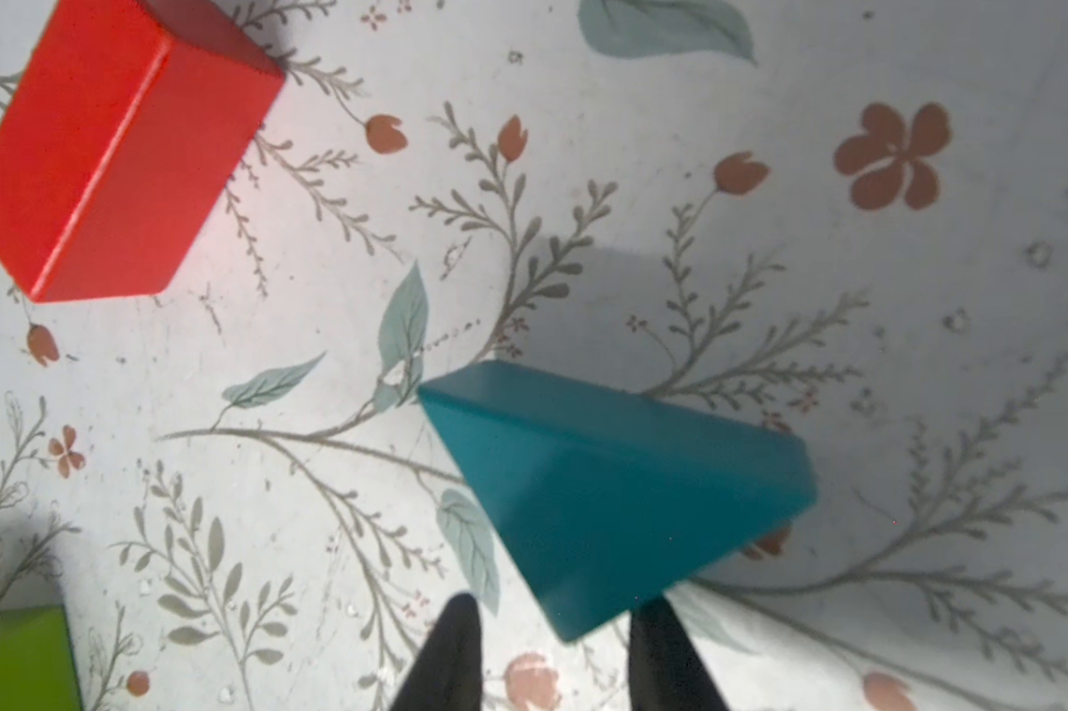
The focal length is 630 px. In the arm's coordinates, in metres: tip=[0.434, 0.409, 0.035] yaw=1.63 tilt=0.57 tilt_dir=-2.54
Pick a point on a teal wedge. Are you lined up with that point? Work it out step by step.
Teal wedge: pixel (614, 499)
Spot straight below the gripper: (566, 633)
Gap right in the image ≈ 0.009 m
Gap up in the image ≈ 0.022 m
Image right, in the arm's axes = (cos(yaw), sin(yaw)) = (cos(1.63), sin(1.63)) = (-0.059, 0.998)
Image up, in the arm's axes = (-sin(yaw), cos(yaw)) = (-0.998, -0.059)
Move = gap right × image right + gap up × image up = 0.009 × (-0.059, 0.998) + 0.022 × (-0.998, -0.059) = (-0.022, 0.008) m
Goal = tip + move = (0.434, 0.409) + (-0.022, 0.008) = (0.412, 0.417) m
Distance to move = √((-0.022)² + 0.008²) = 0.023 m
Lined up (within 0.02 m)? 0.023 ≥ 0.02, so no
